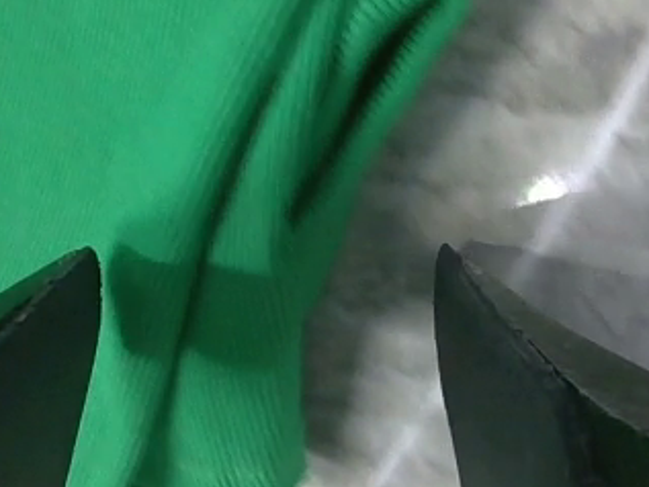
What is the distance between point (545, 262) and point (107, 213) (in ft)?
0.27

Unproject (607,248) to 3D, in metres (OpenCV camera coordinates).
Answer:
(0.047, 0.001, 0.136)

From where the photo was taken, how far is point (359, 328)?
0.552ft

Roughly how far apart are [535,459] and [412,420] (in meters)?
0.08

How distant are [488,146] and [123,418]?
0.09 metres

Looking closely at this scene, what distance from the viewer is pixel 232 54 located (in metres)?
0.12

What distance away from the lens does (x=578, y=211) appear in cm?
13.7

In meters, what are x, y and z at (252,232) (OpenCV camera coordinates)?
(-0.012, -0.002, 0.137)

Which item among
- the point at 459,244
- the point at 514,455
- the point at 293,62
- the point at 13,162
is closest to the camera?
the point at 514,455

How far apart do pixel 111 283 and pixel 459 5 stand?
83mm

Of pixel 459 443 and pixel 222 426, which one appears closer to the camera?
pixel 459 443

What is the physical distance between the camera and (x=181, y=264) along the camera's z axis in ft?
0.47

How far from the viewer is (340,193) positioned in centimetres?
13.7

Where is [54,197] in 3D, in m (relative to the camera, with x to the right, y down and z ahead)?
(-0.057, -0.010, 0.166)

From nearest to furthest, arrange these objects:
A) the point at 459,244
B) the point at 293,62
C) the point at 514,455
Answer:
the point at 514,455 → the point at 293,62 → the point at 459,244

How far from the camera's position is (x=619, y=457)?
2.66 inches

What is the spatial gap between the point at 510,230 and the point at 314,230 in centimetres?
3.5

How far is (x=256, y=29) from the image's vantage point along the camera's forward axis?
120 millimetres

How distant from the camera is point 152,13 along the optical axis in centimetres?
13.8

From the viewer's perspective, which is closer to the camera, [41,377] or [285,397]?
[41,377]

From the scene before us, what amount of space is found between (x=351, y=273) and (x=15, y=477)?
78 millimetres

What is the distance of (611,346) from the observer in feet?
0.47
